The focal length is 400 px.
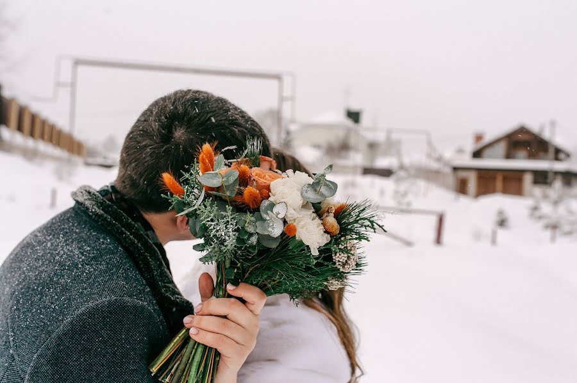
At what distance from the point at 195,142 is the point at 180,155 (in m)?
0.07

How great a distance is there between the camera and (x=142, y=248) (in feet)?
4.23

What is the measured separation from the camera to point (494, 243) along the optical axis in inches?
533

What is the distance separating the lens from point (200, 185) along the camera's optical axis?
1120 millimetres

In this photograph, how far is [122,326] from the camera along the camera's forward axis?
1051 mm

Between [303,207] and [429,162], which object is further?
[429,162]

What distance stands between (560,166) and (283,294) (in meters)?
31.6

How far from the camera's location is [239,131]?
139cm

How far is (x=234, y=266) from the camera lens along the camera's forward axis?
1194 millimetres

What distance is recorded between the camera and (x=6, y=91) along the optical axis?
19.7 ft

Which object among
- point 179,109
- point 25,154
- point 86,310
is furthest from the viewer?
point 25,154

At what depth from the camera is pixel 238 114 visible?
144 centimetres

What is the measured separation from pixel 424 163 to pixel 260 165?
89.5ft

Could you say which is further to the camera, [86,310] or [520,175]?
[520,175]

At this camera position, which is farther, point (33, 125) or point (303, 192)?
point (33, 125)

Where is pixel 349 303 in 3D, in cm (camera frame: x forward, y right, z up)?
(596, 91, -166)

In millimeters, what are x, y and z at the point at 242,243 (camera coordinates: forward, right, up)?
(1091, -126, -141)

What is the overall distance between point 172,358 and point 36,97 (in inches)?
266

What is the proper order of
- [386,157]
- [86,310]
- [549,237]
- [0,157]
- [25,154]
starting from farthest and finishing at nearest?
1. [386,157]
2. [549,237]
3. [25,154]
4. [0,157]
5. [86,310]

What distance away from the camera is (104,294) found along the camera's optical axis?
3.46 feet

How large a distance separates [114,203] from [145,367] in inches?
23.5

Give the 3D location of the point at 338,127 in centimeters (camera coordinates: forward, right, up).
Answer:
(3162, 390, 505)

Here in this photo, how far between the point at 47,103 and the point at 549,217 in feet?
73.4
